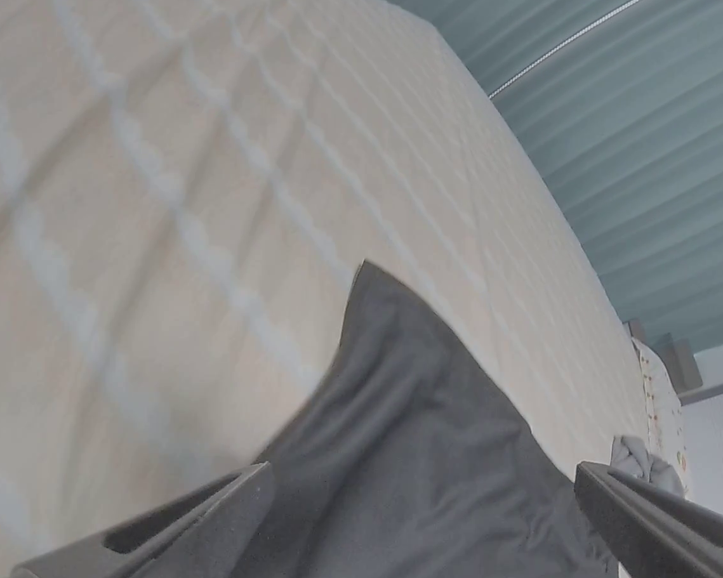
Depth of the point at <711, 263> minus depth of the point at <552, 521>?
approx. 72.4 cm
Is the point at <206, 259> more distant from the camera than 30 cm? (Y/N)
N
the camera and the point at <223, 499> more than 5 cm apart? (Y/N)
Y
Less than 60 cm from the camera: is that where the point at <536, 443> is? (Y/N)
Y
Checking: how far is the point at <291, 551> from my camera right now?
approx. 13.1 cm
